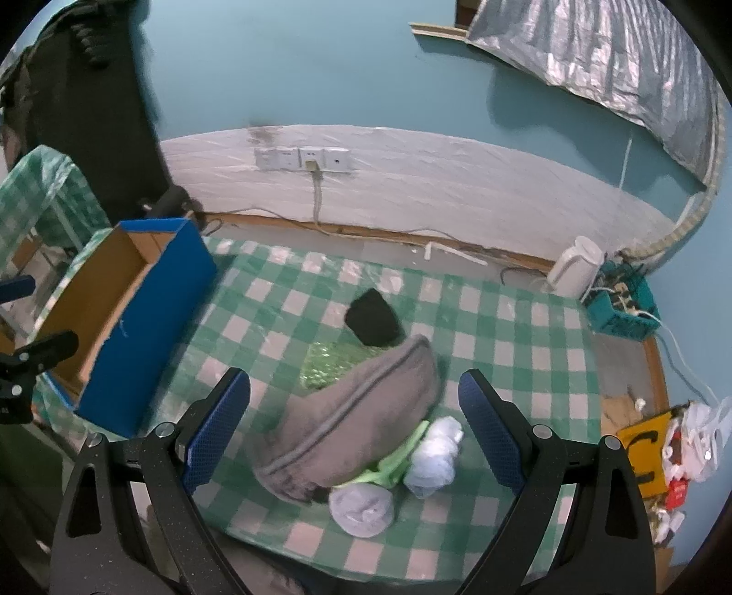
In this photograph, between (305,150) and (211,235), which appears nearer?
(305,150)

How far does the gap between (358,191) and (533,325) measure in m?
0.72

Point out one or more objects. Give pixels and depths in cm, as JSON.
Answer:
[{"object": "white kettle", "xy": [573, 268], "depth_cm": 64.8}, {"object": "grey folded garment", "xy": [352, 412], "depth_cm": 23.3}, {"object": "light green cloth", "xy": [398, 460], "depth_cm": 23.3}, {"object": "black sock roll", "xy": [373, 317], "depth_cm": 33.9}]

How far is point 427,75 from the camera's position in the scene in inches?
21.47

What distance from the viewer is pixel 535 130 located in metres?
0.56

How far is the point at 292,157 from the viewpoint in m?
0.84

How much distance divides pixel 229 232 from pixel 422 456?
112.4 cm

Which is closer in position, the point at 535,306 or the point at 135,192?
the point at 535,306

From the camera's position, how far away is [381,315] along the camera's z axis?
34.0cm

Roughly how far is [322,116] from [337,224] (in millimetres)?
417

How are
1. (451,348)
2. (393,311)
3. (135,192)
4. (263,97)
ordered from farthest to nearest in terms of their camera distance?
(135,192) → (263,97) → (393,311) → (451,348)

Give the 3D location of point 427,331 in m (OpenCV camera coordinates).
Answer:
(0.098, 0.047, 0.365)

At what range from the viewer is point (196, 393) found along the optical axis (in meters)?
0.30

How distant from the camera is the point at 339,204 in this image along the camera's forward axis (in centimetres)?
96.1

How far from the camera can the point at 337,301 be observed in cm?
39.3

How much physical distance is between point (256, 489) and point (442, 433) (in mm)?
206

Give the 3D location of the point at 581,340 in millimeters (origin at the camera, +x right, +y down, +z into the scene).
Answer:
(339, 66, 316)

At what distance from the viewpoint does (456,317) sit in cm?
37.3
